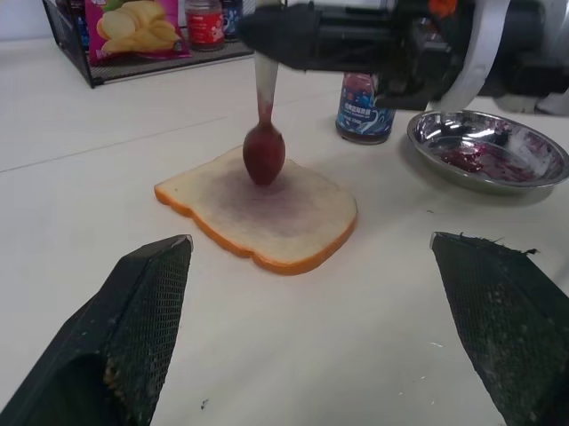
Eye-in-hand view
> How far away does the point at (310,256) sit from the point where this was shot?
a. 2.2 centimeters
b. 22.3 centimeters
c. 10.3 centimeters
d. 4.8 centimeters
b.
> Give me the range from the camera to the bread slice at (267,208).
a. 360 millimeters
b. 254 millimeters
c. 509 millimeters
b.
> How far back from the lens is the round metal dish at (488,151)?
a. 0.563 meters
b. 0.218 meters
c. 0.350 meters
c.
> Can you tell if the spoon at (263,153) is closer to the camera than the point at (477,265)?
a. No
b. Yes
a.
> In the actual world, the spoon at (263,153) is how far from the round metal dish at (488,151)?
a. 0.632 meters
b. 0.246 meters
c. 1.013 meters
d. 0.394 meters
b.
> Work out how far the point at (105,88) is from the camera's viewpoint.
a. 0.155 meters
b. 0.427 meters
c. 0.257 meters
b.
